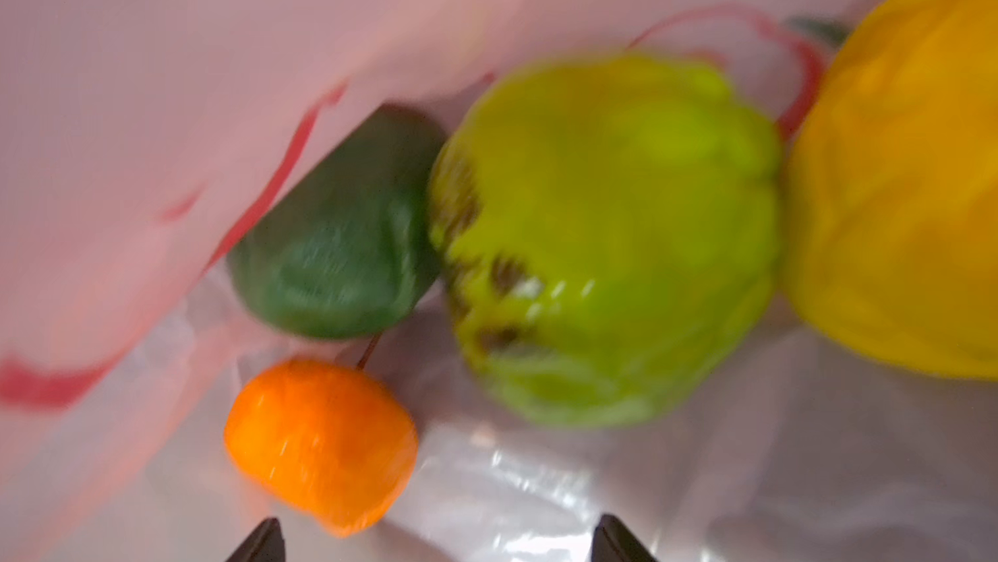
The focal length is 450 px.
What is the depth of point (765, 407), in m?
0.116
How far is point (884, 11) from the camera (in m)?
0.074
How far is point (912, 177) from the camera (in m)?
0.066
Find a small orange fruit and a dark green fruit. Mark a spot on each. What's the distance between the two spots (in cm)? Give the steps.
Small orange fruit: at (320, 442), depth: about 12.7 cm
Dark green fruit: at (342, 239), depth: about 12.2 cm
Offset in the image plane: about 5.4 cm
Depth offset = 12.7 - 12.2 = 0.5 cm
Total distance = sqrt(offset in the image plane^2 + depth offset^2) = sqrt(5.4^2 + 0.5^2) = 5.4 cm
